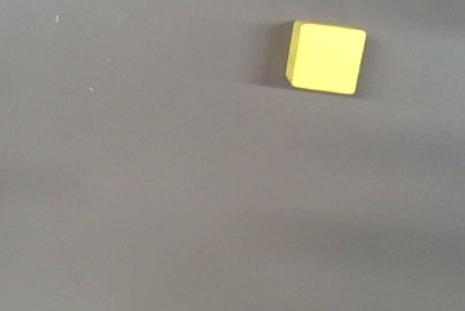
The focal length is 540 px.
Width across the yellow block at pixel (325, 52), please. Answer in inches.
Approx. 2.1 inches

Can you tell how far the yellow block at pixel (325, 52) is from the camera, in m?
Approx. 0.411 meters

